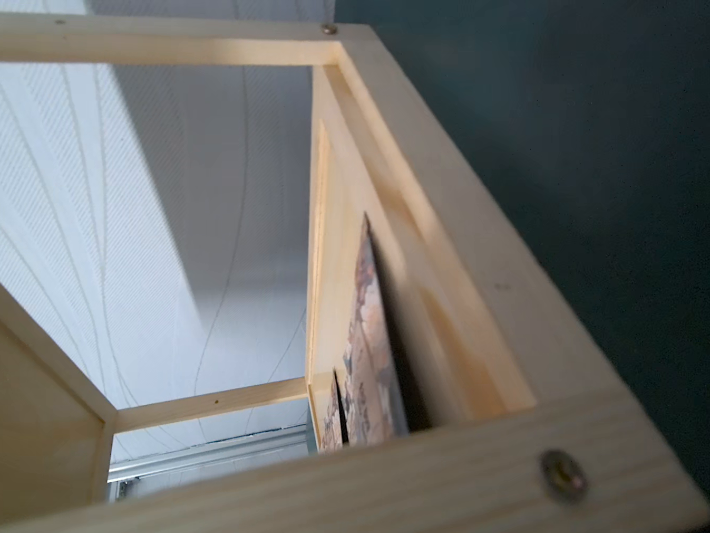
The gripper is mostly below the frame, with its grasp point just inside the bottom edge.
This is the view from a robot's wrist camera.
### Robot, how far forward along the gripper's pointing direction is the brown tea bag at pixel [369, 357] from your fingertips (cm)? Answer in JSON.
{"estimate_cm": 4.5}

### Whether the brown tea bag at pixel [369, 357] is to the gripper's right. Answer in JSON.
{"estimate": true}

